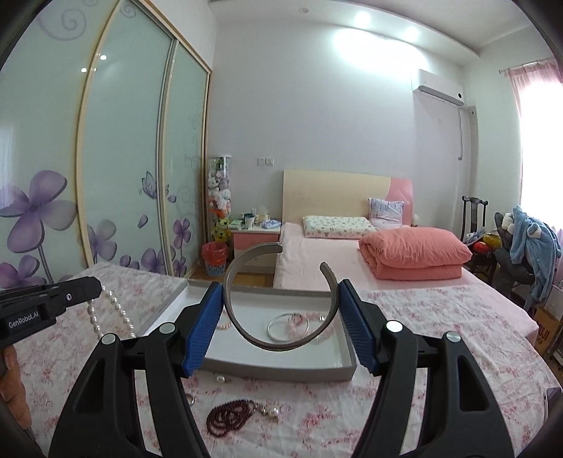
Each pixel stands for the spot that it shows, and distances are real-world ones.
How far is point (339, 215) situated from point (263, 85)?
1.67m

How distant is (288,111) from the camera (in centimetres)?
209.0

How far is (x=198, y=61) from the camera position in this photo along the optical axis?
1.62 m

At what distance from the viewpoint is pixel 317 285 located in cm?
111.4

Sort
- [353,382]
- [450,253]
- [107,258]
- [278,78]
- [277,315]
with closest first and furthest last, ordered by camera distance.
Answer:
[353,382]
[277,315]
[107,258]
[450,253]
[278,78]

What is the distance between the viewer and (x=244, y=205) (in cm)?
234.1

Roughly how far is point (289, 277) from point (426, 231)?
0.95 metres

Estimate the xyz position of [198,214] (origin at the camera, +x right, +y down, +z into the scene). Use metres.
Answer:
(-0.874, -0.150, 2.200)

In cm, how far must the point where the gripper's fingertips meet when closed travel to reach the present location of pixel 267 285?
185.3

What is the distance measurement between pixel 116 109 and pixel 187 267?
1.54 metres

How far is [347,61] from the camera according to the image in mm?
1892

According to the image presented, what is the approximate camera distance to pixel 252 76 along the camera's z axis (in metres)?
2.00

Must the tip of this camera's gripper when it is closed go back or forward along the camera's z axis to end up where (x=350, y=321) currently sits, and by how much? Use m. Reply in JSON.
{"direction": "back", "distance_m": 0.036}

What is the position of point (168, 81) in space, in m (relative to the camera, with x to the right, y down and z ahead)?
(-0.879, -1.150, 1.233)

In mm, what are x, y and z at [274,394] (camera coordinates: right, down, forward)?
(-9, 213, 220)

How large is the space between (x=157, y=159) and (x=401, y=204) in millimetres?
2368

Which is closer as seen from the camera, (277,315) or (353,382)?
(353,382)

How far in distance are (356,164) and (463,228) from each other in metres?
1.45

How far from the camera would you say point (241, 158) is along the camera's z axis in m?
2.22

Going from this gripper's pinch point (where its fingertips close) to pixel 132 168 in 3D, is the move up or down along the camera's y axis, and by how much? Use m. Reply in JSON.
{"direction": "up", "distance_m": 0.425}

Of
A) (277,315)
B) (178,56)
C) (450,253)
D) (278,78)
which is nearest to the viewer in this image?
(277,315)

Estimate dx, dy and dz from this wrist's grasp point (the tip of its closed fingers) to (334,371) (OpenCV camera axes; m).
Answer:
(0.068, 0.146, 0.100)

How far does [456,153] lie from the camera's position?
6.705 ft

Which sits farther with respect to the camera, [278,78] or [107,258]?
[278,78]

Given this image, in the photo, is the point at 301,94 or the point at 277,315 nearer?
the point at 277,315

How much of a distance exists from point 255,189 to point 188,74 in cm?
141.6

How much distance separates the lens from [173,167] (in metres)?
1.61
